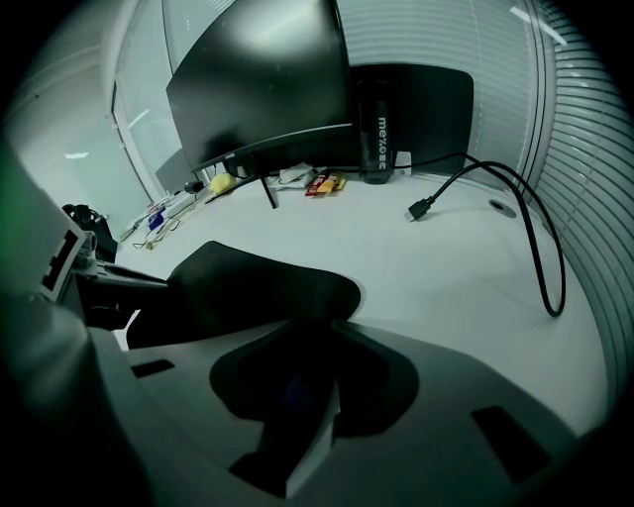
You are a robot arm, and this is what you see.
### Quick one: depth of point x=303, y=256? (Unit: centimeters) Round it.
roughly 18 centimeters

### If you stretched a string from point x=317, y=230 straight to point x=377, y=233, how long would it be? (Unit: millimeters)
roughly 82 millimeters

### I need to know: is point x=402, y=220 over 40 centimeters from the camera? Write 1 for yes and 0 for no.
0

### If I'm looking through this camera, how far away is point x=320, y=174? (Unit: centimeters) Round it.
roughly 34 centimeters

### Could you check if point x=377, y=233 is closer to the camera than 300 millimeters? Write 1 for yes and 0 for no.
1

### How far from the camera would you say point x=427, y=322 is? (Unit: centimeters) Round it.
roughly 10 centimeters

